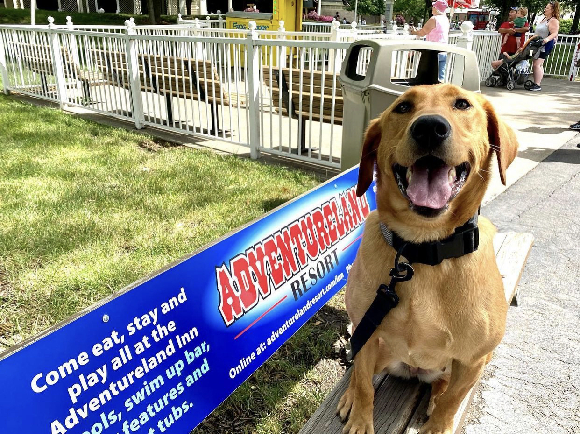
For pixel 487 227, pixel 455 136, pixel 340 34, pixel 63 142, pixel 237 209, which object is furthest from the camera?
pixel 340 34

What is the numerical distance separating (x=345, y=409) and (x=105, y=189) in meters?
3.70

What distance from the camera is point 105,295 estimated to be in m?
2.93

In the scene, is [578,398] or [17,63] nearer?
[578,398]

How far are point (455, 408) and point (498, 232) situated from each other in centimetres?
237

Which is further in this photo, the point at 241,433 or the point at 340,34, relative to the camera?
the point at 340,34

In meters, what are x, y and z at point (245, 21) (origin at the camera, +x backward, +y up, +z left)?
(-13.99, 6.32, 1.43)

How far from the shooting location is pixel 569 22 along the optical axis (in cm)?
5331

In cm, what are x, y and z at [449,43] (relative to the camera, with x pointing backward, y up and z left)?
(-860, 346, -316)

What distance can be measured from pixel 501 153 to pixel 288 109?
4623 mm

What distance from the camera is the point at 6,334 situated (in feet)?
8.50

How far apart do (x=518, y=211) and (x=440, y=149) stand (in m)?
3.65

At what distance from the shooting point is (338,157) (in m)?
5.95

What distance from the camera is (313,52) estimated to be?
16.5 ft

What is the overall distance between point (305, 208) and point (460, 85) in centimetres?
200

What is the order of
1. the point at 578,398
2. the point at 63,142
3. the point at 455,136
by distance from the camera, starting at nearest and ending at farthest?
1. the point at 455,136
2. the point at 578,398
3. the point at 63,142

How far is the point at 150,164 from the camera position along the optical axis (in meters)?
5.53

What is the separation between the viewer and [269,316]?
216cm

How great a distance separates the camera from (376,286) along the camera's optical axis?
171 cm

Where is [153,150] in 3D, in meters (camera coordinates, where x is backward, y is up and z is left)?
(-6.27, 0.98, 1.96)

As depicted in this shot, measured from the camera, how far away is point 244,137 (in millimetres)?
7012

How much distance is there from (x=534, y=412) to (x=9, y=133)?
730 centimetres

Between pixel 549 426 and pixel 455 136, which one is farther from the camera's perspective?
pixel 549 426
